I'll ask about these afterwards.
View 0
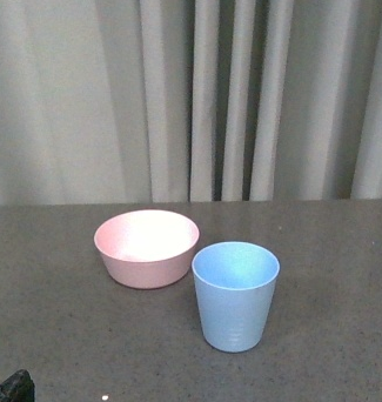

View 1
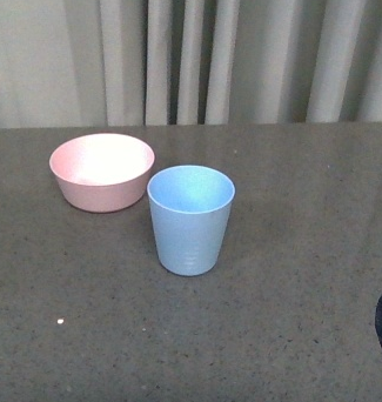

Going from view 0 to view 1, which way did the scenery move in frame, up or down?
Up.
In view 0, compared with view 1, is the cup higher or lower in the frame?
Lower.
